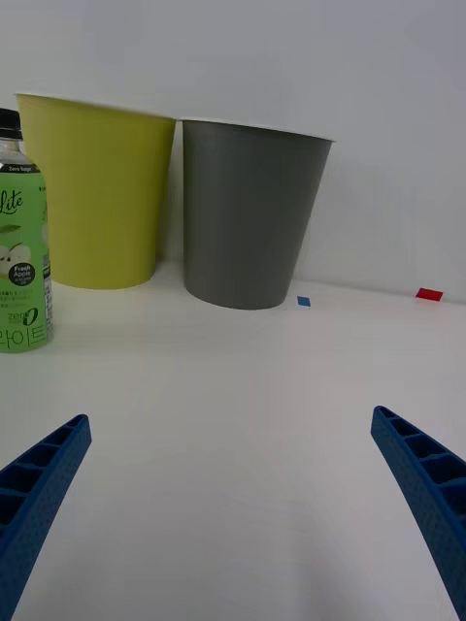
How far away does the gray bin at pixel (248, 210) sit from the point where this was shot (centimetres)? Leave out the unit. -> 46.4
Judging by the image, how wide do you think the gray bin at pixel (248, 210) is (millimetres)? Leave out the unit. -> 167
